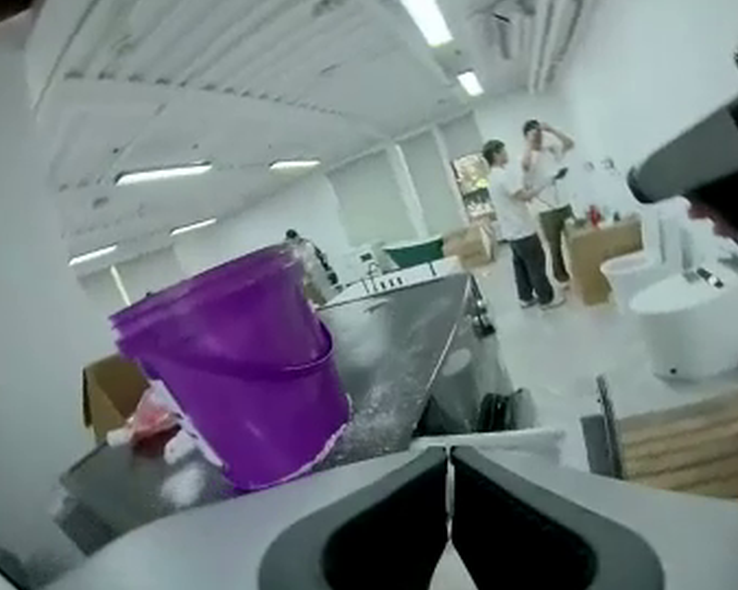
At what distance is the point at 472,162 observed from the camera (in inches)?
171.27

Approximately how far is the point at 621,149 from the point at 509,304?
1.894 meters

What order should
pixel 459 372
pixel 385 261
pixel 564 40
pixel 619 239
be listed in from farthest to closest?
pixel 385 261 > pixel 564 40 > pixel 619 239 > pixel 459 372

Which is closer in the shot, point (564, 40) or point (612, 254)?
point (612, 254)

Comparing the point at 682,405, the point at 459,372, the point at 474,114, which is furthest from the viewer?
the point at 474,114

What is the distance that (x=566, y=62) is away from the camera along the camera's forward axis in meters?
3.024

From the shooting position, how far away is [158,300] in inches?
7.89

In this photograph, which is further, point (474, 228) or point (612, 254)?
point (474, 228)

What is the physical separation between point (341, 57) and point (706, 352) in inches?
142.34

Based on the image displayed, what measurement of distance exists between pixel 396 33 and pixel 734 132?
3.021 metres

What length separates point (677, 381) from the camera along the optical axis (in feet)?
4.025

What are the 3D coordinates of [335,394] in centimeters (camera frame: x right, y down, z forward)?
(-3.1, 8.6, 28.6)

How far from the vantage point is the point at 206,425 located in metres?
0.228

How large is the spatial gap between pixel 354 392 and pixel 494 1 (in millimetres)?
3396

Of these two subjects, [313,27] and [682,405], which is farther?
[313,27]

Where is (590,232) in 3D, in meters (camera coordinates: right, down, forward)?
(1.720, -0.495, 2.181)

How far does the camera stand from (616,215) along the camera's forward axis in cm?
220.7

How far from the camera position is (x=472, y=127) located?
4.221 metres

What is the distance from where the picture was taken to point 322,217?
509.3 centimetres

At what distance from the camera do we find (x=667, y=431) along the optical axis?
93.8 centimetres

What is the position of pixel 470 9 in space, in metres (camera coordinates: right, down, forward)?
(0.779, -2.544, 2.262)

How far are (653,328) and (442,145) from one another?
396.5 cm

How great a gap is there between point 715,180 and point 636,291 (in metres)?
2.294
